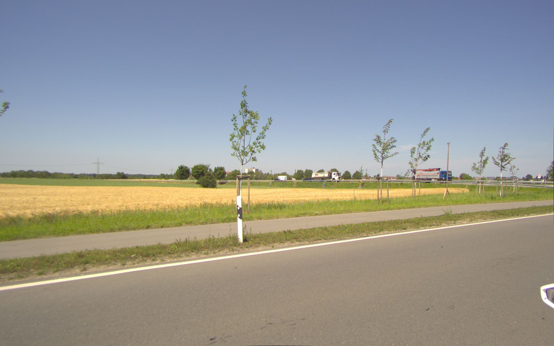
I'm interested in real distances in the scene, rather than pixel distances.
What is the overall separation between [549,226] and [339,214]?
6.86m

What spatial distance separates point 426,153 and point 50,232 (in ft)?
93.7

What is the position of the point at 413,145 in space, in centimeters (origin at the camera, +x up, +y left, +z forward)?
(276, -1303, 2753)

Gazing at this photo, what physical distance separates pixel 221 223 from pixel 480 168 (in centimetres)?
3807

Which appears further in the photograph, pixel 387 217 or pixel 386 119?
pixel 386 119

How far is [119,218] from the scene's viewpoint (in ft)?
35.4

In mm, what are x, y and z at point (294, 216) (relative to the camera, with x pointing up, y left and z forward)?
(-1687, -640, 12148)

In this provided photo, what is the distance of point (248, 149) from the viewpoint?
45.7ft

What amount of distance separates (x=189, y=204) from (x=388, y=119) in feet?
45.6

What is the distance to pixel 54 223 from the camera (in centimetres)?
982

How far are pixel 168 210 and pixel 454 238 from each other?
37.4 ft

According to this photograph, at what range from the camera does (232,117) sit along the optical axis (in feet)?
46.0

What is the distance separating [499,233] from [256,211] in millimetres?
9202

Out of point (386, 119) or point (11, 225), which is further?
point (386, 119)

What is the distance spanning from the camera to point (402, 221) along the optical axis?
375 inches

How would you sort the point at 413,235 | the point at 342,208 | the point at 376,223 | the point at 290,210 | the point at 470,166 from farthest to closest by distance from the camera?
the point at 470,166
the point at 342,208
the point at 290,210
the point at 376,223
the point at 413,235

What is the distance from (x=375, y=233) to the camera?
716cm

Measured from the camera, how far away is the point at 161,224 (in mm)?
10133

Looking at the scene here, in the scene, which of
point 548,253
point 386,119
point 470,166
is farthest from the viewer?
point 470,166

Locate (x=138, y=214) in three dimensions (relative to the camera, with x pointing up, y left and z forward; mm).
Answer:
(-1541, 5704, 11551)

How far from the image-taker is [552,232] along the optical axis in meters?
7.64

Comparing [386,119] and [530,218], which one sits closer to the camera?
[530,218]

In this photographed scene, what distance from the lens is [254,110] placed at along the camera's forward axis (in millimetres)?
14426
